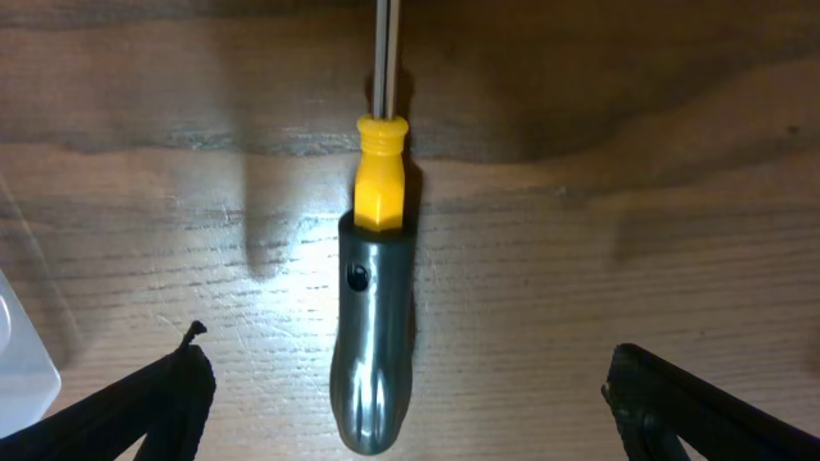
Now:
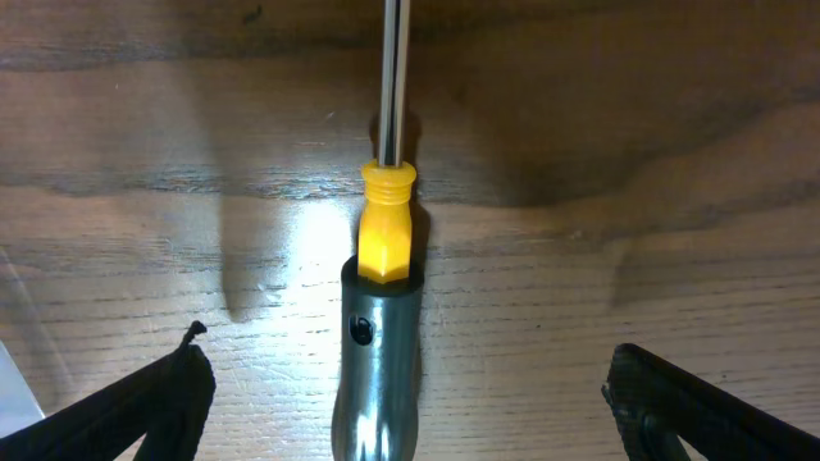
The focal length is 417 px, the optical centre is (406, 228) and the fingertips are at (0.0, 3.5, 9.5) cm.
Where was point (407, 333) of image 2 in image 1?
[401, 283]
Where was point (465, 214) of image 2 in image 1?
[456, 171]
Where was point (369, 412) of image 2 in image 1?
[365, 360]
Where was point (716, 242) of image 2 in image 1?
[692, 200]
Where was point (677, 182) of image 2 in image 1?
[655, 139]
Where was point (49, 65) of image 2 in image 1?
[61, 24]
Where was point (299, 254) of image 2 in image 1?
[298, 210]
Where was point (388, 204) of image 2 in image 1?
[382, 154]
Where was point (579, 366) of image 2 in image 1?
[566, 323]
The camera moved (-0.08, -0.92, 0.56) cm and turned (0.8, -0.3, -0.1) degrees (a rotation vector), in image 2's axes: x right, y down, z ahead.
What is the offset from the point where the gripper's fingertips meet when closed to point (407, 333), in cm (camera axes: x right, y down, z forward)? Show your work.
Same point in image 1: (401, 283)
Lens distortion: small
Corrected for the turn = (401, 283) rotated by (-0.8, 0.3, 0.1) degrees = (403, 289)
Shift in y = 289 - 333 = -44 px
Pixels from centre = 289 - 228 = 61 px
Depth = (focal length * move down - pixels from centre * move ahead) / shift = (417 * (-0.92) - 61 * 0.56) / (-44) = (-383.64 - 34.16) / (-44) = -417.8 / (-44) = 9.5 cm
Right of the camera = (x - centre x) * depth / focal length = (407 - 406) * 9.5 / 417 = 0.0 cm
Down from the camera = (y - centre y) * depth / focal length = (333 - 228) * 9.5 / 417 = 2.4 cm
From the fingertips = (right, down, depth) - fingertips = (0.0, 2.4, 9.5) - (0.0, 3.5, 9.5) = (0.0, -1.1, 0.0) cm
Between the fingers? yes
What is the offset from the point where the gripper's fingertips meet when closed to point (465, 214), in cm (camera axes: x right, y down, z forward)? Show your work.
Same point in image 1: (456, 171)
Lens distortion: small
Corrected for the turn = (456, 171) rotated by (-0.8, 0.3, 0.1) degrees = (458, 177)
Shift in y = 177 - 214 = -37 px
Pixels from centre = 177 - 228 = -51 px
Depth = (focal length * move down - pixels from centre * move ahead) / shift = (417 * (-0.92) - (-51) * 0.56) / (-37) = (-383.64 - (-28.56)) / (-37) = -355.08 / (-37) = 9.6 cm
Right of the camera = (x - centre x) * depth / focal length = (465 - 406) * 9.6 / 417 = 1.4 cm
Down from the camera = (y - centre y) * depth / focal length = (214 - 228) * 9.6 / 417 = -0.3 cm
From the fingertips = (right, down, depth) - fingertips = (1.4, -0.3, 9.6) - (0.0, 3.5, 9.5) = (1.4, -3.8, 0.1) cm
Between the fingers? no
